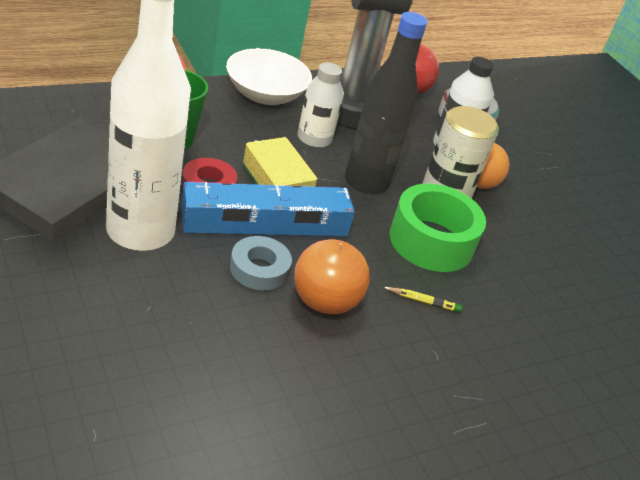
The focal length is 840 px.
Operator: What is the distance between the camera and the bowl @ (268, 75)? Roughly is fine.
Robot: Around 122 centimeters.
Operator: Tell which is farther away: pixel (437, 191) or pixel (615, 175).
Robot: Farther: pixel (615, 175)
Operator: Guess how far the bottle @ (321, 107) is from the lens. Roughly is fine.
Robot: 109 centimeters or so.
